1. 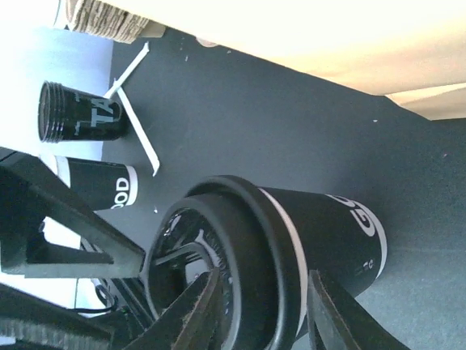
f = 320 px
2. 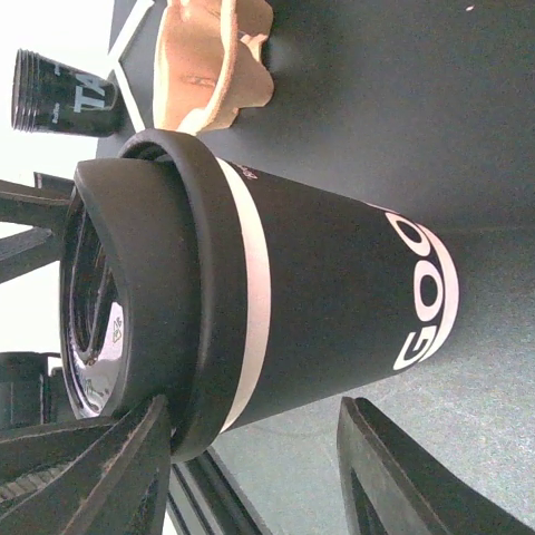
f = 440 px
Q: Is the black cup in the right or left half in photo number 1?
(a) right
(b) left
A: b
